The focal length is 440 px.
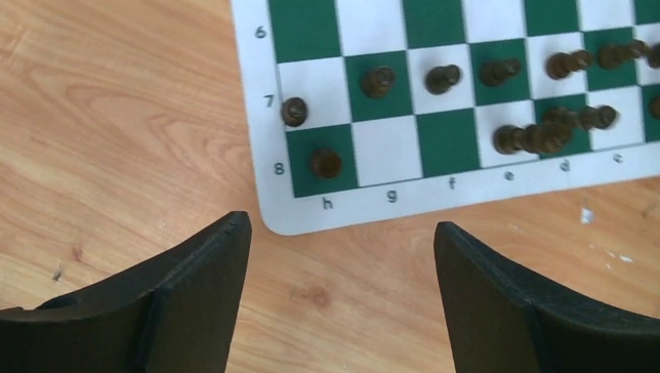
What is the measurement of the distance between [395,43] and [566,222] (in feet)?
0.502

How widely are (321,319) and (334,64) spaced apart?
0.473ft

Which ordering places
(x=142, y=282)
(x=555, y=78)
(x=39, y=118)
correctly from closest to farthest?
(x=142, y=282) → (x=39, y=118) → (x=555, y=78)

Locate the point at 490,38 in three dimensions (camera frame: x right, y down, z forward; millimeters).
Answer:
(94, -87, 253)

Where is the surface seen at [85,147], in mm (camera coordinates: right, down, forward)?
(-127, -21, 232)

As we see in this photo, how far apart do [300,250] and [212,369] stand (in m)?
0.138

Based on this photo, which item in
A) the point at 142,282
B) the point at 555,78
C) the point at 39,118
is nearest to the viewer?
the point at 142,282

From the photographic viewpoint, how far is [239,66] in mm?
238

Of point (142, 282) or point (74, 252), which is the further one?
point (74, 252)

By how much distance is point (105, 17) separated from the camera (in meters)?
0.228

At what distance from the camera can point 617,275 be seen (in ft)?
0.912

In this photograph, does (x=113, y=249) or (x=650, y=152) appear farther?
(x=650, y=152)

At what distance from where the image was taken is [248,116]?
24.0cm

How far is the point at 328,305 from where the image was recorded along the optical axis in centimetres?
25.5

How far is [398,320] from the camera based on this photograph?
26.1cm

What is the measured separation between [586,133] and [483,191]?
0.076m

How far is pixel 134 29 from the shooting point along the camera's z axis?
9.05 inches

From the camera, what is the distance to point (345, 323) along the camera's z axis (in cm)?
25.7

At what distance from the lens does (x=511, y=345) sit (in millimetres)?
79

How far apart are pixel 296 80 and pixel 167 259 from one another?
159 millimetres

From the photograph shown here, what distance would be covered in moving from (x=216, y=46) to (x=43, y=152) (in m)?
0.104

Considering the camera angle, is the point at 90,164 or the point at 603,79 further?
the point at 603,79

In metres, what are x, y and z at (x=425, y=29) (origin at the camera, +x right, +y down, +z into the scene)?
(0.055, -0.090, 0.248)
